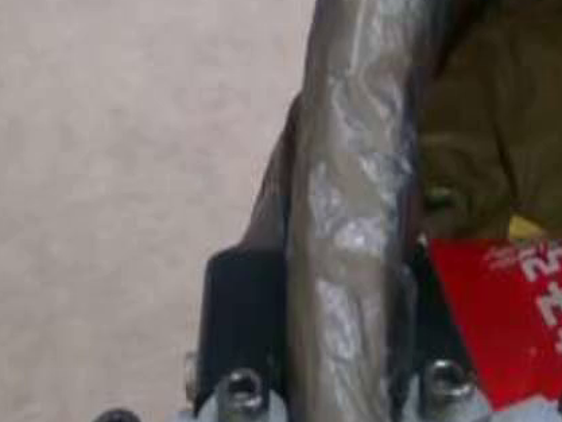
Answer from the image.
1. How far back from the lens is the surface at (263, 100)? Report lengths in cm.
74.3 centimeters
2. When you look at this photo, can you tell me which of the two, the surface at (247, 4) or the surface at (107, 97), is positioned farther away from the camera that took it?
The surface at (247, 4)
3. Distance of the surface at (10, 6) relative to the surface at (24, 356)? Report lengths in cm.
38.8 centimeters
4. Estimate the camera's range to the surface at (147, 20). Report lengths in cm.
79.6 centimeters
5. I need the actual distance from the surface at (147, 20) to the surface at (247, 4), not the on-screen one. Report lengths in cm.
13.3 centimeters
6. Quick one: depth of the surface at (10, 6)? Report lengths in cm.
76.8 centimeters
